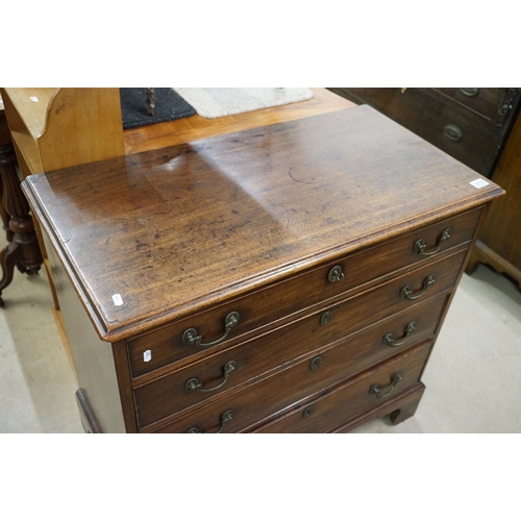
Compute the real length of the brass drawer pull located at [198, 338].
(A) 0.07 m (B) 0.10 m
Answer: B
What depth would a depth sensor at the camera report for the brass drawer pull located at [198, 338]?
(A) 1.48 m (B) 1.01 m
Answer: A
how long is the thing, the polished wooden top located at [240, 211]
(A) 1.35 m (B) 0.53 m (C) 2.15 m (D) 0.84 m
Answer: D
